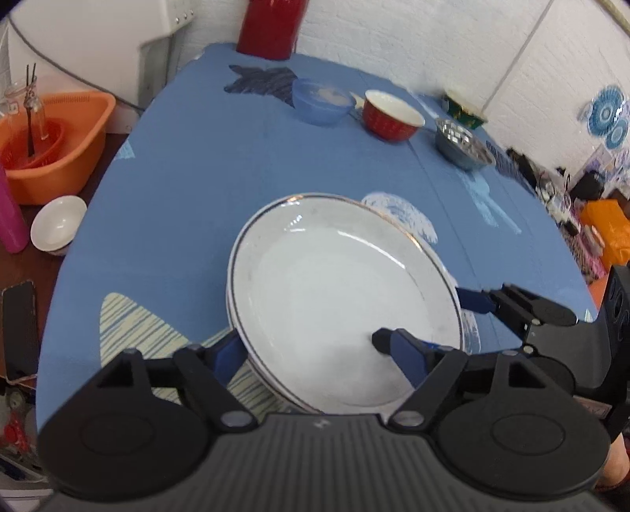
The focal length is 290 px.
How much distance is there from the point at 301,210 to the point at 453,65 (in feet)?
2.830

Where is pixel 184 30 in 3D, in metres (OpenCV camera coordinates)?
(-0.370, -0.606, 0.520)

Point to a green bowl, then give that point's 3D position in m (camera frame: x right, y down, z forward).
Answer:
[465, 108], at (0.397, -0.433, 0.685)

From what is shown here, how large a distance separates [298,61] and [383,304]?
2.199 feet

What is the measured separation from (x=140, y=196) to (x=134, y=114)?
0.451 m

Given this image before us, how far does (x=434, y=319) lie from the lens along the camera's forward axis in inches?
7.41

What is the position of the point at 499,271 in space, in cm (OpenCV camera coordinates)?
(24.1, 1.3, 35.7)

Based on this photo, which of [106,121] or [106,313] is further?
[106,121]

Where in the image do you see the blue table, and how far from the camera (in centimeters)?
(197,177), 27.2 centimeters

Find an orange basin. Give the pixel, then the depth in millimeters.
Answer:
(84, 152), 346 millimeters

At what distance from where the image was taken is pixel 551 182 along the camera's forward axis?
0.918m

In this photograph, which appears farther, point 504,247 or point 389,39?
point 389,39

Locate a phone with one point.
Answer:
(20, 327)

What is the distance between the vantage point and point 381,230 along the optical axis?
21.2cm

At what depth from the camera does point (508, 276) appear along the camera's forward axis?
1.173 feet

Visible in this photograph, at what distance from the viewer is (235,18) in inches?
20.92

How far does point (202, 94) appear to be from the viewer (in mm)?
372

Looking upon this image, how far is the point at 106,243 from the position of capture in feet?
0.649

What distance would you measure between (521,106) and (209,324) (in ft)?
3.944

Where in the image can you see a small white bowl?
(59, 225)

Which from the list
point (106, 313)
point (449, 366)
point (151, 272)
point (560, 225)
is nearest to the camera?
point (449, 366)

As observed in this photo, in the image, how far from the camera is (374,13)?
56.5cm
